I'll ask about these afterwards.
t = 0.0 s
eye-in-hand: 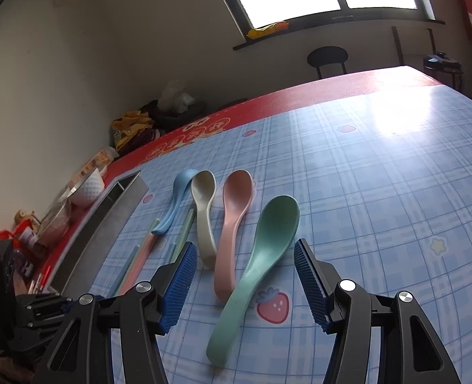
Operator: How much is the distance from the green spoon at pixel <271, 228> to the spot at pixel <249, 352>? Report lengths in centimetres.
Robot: About 10.0 centimeters
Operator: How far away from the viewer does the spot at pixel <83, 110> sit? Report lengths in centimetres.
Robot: About 87.0 centimeters
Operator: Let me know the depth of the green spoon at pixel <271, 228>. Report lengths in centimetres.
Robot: About 17.0 centimeters
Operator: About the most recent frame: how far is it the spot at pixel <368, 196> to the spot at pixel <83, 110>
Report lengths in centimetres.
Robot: About 130.1 centimeters
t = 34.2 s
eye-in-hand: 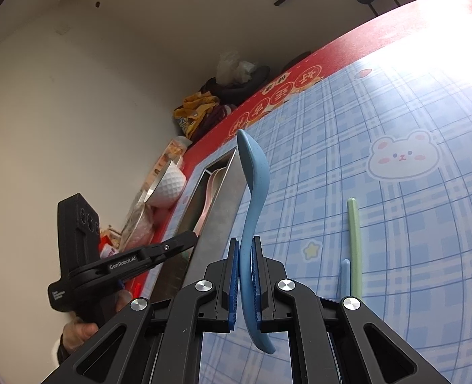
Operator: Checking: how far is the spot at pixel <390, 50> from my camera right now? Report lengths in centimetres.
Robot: About 18.5 centimeters
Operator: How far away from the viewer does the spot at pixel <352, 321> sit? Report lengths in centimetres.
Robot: About 5.1 centimeters
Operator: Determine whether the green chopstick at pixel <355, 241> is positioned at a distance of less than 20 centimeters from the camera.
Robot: Yes
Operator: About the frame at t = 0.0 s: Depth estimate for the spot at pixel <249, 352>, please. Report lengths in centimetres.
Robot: About 10.9 centimeters
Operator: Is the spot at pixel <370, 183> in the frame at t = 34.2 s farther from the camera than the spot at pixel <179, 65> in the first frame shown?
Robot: No
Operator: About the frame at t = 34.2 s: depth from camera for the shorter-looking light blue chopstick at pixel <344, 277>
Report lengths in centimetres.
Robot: About 11.3 centimeters
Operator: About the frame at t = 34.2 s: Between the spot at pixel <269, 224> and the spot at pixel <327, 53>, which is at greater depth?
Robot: The spot at pixel <327, 53>
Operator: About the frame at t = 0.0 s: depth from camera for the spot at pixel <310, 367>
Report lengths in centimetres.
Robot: About 8.6 centimeters
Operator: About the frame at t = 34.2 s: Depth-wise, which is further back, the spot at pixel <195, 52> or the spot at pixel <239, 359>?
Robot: The spot at pixel <195, 52>
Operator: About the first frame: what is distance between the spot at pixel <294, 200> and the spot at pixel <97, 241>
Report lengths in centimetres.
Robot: About 28.9 centimeters
